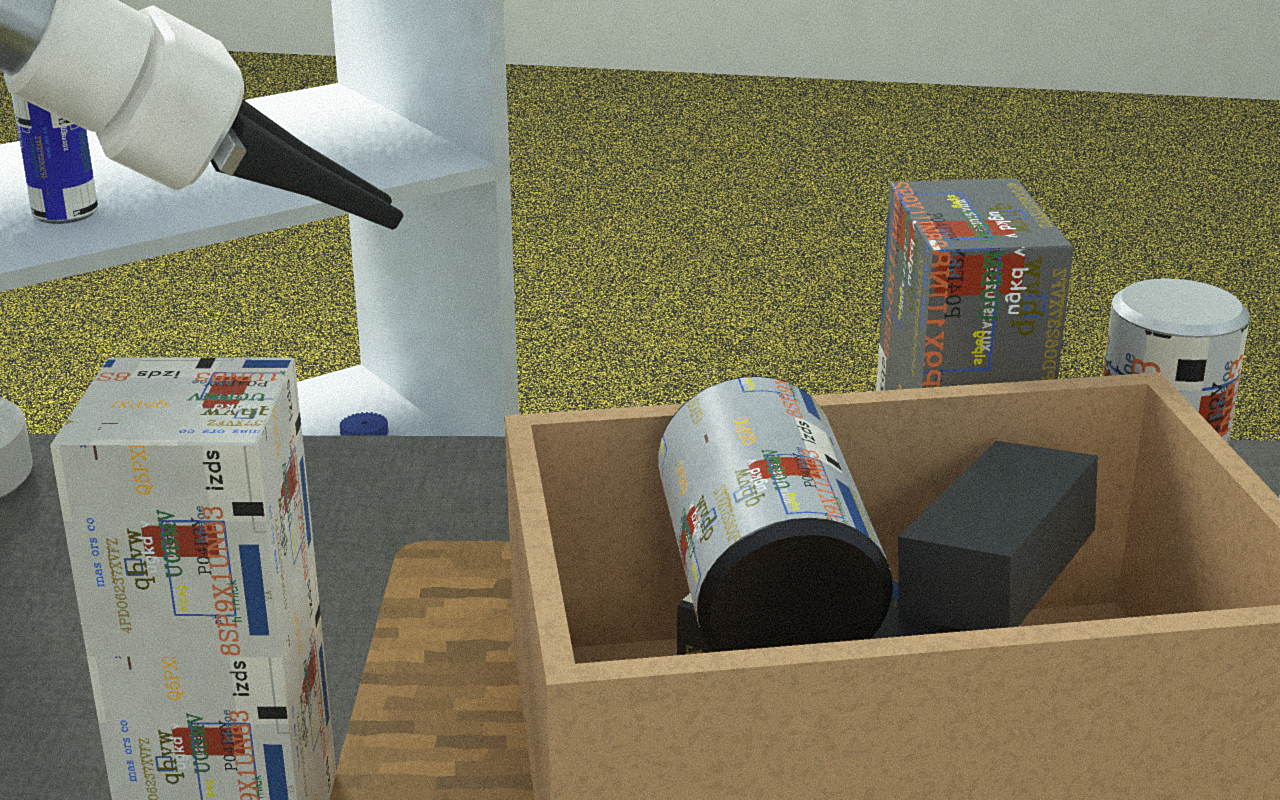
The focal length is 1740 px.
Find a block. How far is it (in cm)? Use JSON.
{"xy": [997, 537], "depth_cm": 67.5}
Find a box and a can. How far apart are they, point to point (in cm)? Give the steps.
Box: at (198, 579), depth ~ 60.7 cm
Can: at (770, 520), depth ~ 63.1 cm
Difference across the image ~ 20.2 cm
Depth difference = 63.1 - 60.7 = 2.4 cm
Distance = sqrt(difference across the image**2 + depth difference**2) = sqrt(20.2**2 + 2.4**2) = 20.3 cm
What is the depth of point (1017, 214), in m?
0.839
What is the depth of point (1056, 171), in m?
3.502
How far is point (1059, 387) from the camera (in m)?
0.784
